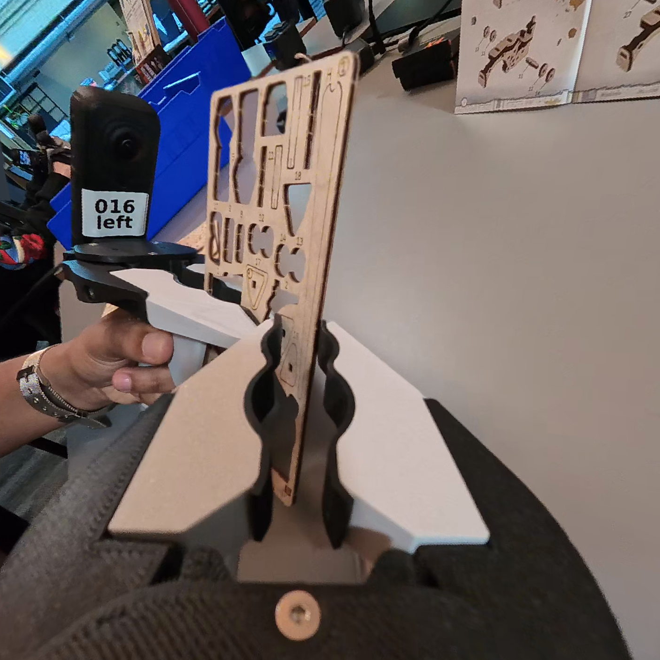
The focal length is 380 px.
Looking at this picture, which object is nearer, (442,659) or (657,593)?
(442,659)

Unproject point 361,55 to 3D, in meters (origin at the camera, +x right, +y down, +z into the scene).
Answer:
(0.032, -0.321, 0.473)

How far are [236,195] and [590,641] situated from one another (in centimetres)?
17.6

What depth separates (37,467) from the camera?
1.840 m

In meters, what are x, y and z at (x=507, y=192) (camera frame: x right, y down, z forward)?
(0.100, -0.078, 0.234)

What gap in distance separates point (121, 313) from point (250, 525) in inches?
7.52

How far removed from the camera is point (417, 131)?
332 millimetres

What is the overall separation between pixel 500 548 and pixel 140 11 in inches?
54.19

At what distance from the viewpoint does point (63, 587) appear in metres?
0.051

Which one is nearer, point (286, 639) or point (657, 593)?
point (286, 639)

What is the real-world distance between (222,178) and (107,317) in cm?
37.6

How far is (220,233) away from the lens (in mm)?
180

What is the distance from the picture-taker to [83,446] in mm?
305

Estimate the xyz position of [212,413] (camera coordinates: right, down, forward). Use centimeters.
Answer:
(-2.8, 2.0, 8.5)

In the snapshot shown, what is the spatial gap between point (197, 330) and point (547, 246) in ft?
0.563

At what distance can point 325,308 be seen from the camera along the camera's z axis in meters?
0.254

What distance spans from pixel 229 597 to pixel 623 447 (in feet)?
0.453

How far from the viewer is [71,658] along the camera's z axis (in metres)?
0.041

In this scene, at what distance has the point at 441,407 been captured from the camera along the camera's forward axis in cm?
9.3

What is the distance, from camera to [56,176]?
38.69 inches
